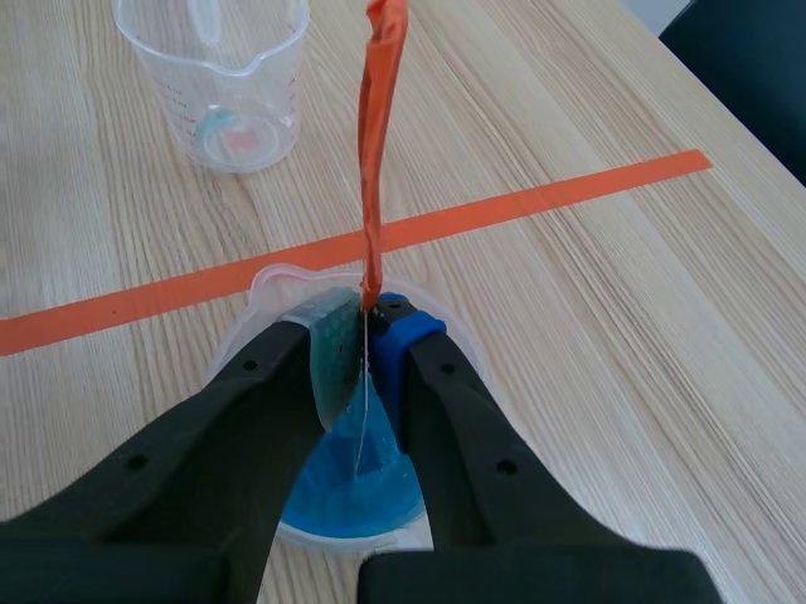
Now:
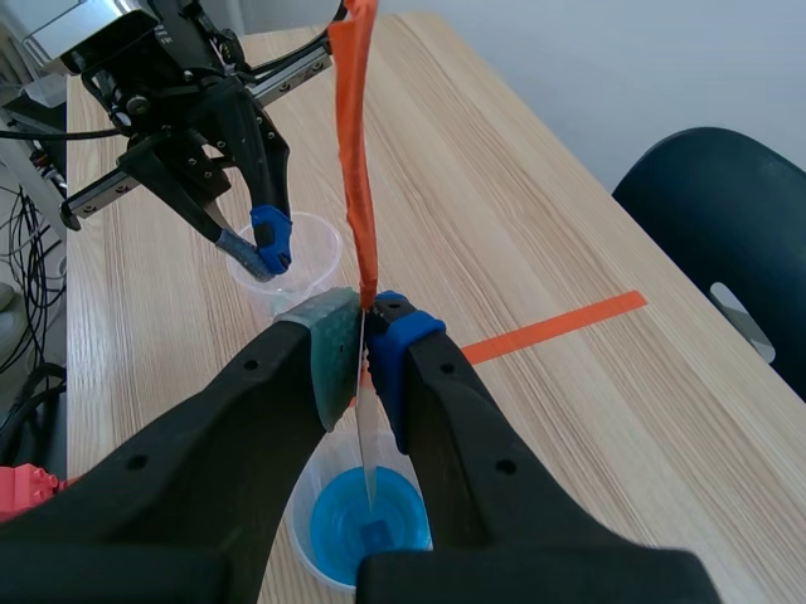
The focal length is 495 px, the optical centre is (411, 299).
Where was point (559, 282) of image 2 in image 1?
[601, 131]
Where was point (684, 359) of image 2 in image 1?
[762, 235]
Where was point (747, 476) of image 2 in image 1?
out of view
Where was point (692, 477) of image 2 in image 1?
[785, 380]
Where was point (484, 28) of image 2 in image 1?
out of view
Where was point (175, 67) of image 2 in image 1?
out of view
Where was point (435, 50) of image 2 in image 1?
out of view
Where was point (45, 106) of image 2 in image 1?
out of view
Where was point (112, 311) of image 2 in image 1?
out of view
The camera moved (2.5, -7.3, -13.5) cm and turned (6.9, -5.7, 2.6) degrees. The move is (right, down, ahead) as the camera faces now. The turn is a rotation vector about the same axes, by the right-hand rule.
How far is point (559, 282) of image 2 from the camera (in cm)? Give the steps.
Match in image 1: (601, 131)
Lens distortion: small
Without the rotation = (601, 131) rotated by (-6.9, 5.7, -2.6) degrees = (645, 180)
Parallax in y = 180 − 282 = -102 px
Pixels from centre = 180 − 299 = -119 px
Depth = (focal length × move down − pixels from centre × move ahead) ÷ parallax = (495 × (-7.3) − (-119) × (-13.5)) ÷ (-102) = (-3613.5 − 1606.5) ÷ (-102) = -5220 ÷ (-102) = 51.2 cm
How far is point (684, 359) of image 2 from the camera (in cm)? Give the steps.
Match in image 1: (762, 235)
Lens distortion: small
Without the rotation = (762, 235) rotated by (-6.9, 5.7, -2.6) degrees = (835, 274)
Parallax in x = 835 − 684 = 151 px
Pixels from centre = 835 − 411 = 424 px
Depth = (focal length × move right − pixels from centre × move ahead) ÷ parallax = (495 × 2.5 − 424 × (-13.5)) ÷ 151 = (1237.5 − (-5724)) ÷ 151 = 6961.5 ÷ 151 = 46.1 cm
